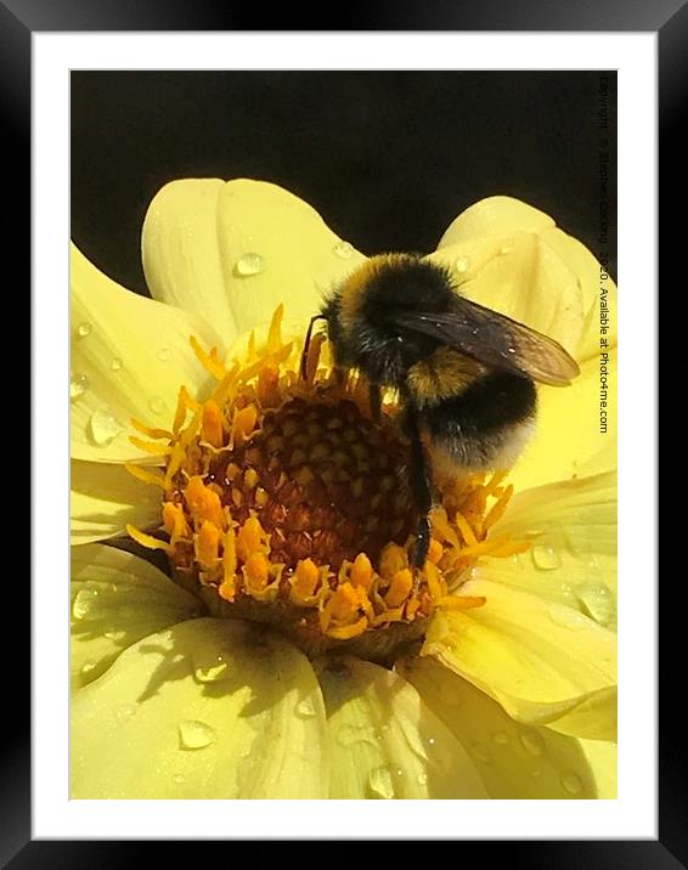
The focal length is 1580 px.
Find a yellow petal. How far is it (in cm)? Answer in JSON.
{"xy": [202, 718], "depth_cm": 10.8}
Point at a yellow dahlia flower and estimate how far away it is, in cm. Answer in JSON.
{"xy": [328, 530], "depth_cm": 10.9}
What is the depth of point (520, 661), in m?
0.11
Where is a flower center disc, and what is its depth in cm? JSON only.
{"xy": [308, 508], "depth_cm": 11.0}
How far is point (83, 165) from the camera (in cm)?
11.3
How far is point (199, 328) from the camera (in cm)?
11.7
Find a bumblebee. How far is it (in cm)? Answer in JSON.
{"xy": [441, 368], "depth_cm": 10.6}
